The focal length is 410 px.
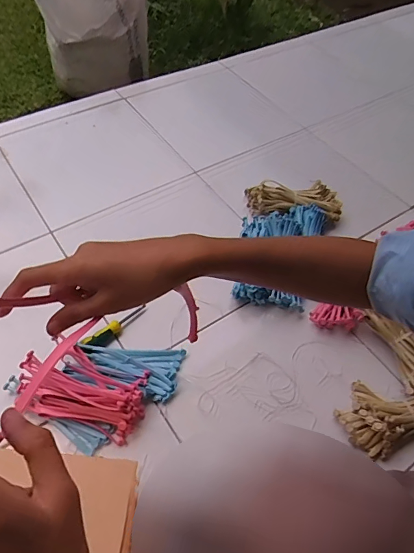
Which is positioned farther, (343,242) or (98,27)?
(98,27)

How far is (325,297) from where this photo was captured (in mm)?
368

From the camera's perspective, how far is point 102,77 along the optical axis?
1.425m

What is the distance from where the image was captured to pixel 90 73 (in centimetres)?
141.0

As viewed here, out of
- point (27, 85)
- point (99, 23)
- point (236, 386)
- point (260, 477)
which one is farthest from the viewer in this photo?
point (27, 85)

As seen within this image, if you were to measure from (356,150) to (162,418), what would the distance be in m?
0.975

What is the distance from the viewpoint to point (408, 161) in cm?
126.3

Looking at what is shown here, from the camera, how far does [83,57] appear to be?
4.350 feet

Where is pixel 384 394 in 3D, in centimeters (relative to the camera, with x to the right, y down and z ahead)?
(31.5, 21.0, 72.3)

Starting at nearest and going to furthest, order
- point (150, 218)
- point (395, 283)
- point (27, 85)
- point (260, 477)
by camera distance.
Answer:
point (395, 283)
point (260, 477)
point (150, 218)
point (27, 85)

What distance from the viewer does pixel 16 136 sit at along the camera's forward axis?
1.107 metres

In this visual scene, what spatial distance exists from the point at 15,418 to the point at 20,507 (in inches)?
1.80

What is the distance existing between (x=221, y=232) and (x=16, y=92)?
1.161m

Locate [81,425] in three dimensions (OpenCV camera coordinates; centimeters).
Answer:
(-20.5, 24.3, 66.4)

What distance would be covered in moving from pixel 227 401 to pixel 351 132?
0.901 metres

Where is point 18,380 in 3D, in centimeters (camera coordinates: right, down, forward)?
(-32.0, 17.7, 69.4)

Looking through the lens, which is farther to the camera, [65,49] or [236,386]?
[65,49]

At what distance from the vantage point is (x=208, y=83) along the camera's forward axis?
1298 mm

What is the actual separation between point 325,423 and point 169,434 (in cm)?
26.2

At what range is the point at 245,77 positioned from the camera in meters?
1.343

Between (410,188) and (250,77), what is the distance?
64.5cm

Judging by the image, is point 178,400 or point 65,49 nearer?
point 178,400

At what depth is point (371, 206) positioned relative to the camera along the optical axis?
143.1cm
